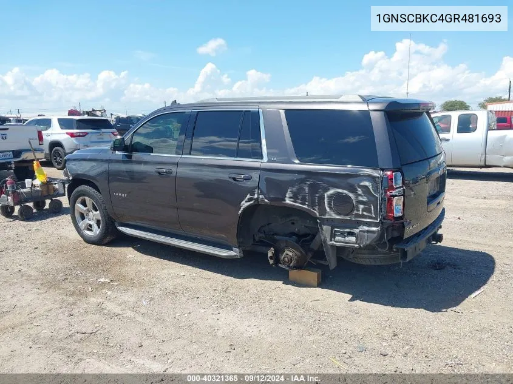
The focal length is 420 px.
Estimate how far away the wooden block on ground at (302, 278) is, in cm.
463.9
